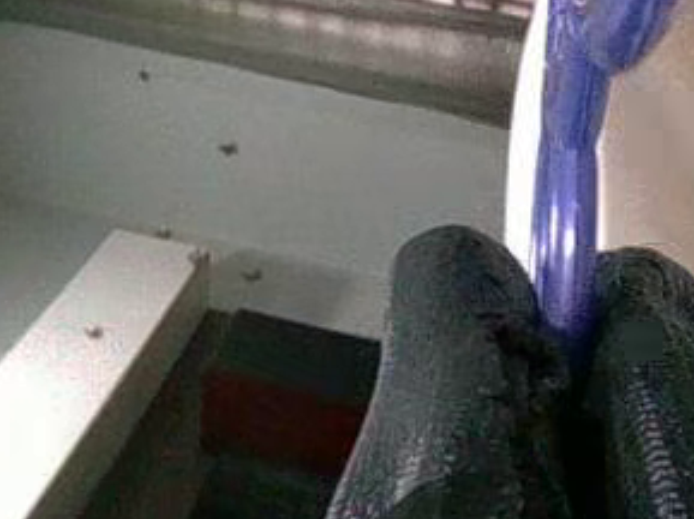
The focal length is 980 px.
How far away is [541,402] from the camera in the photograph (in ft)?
0.230

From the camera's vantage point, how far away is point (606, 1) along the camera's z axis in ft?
0.209

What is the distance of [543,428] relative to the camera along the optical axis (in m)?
0.068

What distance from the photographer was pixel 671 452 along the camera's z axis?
0.063m

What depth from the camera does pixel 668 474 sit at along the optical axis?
0.204ft

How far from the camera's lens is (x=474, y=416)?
2.55 inches

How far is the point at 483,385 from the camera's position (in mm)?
67

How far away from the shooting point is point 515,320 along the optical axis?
0.076 m

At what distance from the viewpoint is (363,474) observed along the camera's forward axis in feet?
0.218
